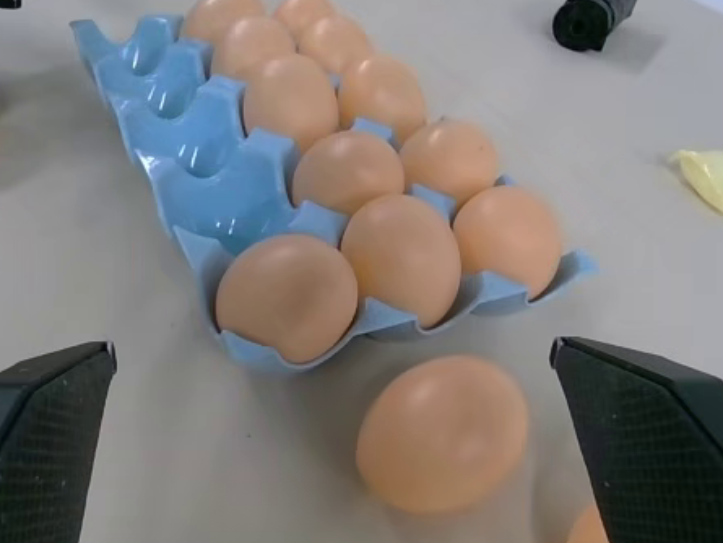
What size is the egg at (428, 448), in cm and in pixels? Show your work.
True size ≈ 4.8 cm
Edge pixels: (379, 498), (505, 373)
Apparent size = √((505 - 379)² + (498 - 373)²) = 177 px
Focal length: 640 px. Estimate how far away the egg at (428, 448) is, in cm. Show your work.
Depth = focal length · true size / apparent size = 640 · 4.8 / 177 = 17.4 cm
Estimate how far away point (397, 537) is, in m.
0.177
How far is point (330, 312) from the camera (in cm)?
17.9
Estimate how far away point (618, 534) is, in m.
0.083
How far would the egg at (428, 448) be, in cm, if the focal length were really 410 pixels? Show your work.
Depth = focal length · true size / apparent size = 410 · 4.8 / 177 = 11.1 cm
